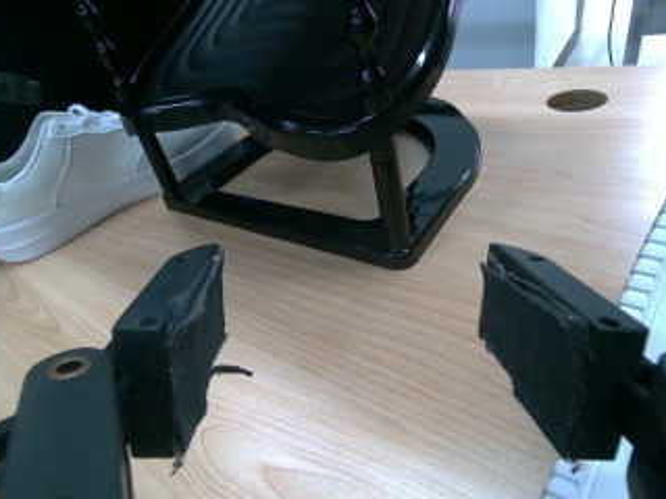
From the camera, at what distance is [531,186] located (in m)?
0.338

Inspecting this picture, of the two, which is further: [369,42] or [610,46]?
[610,46]

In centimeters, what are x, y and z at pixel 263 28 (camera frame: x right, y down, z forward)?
(-5.3, -16.8, 33.9)

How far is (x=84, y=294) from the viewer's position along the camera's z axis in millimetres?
357

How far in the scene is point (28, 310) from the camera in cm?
35.5

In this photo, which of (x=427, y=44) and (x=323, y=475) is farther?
(x=427, y=44)

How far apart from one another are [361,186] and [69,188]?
0.272 meters

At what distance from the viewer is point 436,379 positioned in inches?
9.07

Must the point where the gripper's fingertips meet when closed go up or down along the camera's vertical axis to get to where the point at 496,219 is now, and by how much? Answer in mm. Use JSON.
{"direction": "up", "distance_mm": 29}

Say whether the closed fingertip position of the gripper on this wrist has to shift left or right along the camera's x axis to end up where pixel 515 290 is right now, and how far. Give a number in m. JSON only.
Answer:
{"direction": "right", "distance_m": 0.032}

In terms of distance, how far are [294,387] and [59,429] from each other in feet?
0.654

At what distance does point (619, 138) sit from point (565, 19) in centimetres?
193.4

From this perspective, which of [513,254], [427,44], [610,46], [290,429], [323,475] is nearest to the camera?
[513,254]

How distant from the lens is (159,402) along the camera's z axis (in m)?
0.069

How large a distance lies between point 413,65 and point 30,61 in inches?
21.95

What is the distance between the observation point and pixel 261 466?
213 mm

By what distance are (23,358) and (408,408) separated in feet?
0.896

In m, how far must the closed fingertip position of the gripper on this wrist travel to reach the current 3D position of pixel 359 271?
0.194

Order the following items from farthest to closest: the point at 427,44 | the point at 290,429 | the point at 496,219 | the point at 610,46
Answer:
the point at 610,46 > the point at 496,219 > the point at 427,44 > the point at 290,429

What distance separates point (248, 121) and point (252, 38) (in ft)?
0.320

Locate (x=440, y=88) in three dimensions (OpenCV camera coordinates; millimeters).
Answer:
(121, -183, 518)

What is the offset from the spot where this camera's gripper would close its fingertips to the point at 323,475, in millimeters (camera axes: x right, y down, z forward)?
(-8, 94, 91)

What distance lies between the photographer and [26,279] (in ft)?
1.291

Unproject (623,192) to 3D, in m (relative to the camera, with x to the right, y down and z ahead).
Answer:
(0.195, -0.039, 0.312)

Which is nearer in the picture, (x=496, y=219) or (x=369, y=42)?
(x=369, y=42)

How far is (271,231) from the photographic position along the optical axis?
1.171ft

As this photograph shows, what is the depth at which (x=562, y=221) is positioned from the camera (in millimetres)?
302
